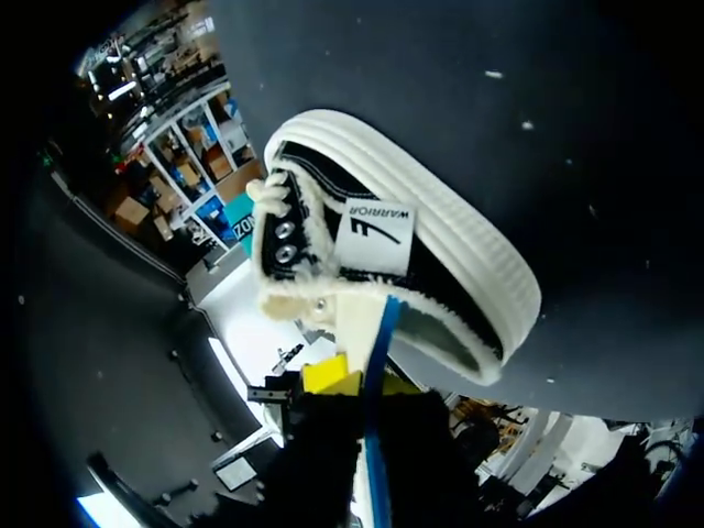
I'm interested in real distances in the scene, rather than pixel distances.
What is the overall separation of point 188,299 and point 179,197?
87.76 inches

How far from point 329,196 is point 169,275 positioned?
4.58 meters

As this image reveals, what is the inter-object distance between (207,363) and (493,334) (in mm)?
4236

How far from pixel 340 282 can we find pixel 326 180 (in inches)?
2.56

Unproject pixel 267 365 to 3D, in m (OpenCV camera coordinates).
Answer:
(-1.549, 1.338, 3.223)

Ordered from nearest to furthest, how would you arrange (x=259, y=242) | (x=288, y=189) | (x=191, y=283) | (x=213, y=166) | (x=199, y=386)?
1. (x=259, y=242)
2. (x=288, y=189)
3. (x=213, y=166)
4. (x=199, y=386)
5. (x=191, y=283)

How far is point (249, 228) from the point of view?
485 mm

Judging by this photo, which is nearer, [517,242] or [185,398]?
[517,242]

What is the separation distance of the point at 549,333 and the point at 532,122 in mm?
116

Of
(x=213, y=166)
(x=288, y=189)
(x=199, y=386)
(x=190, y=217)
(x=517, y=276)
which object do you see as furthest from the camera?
(x=199, y=386)

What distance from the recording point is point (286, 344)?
331.3 centimetres

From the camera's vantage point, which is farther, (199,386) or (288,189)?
(199,386)

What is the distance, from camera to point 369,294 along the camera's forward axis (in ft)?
0.33

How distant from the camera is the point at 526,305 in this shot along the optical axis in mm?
93

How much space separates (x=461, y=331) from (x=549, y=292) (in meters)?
0.06

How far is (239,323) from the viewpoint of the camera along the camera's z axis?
134.05 inches

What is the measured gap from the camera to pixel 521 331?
9.6 cm

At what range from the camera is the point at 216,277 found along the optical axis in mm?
3459

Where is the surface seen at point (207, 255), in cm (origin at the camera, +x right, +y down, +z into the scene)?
(-296.6, -46.4, 355.0)

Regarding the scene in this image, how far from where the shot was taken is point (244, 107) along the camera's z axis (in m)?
0.28

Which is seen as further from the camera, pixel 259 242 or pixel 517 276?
pixel 259 242

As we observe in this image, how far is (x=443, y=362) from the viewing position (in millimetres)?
137

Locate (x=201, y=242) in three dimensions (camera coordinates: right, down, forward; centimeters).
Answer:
(-266.3, -61.6, 301.0)
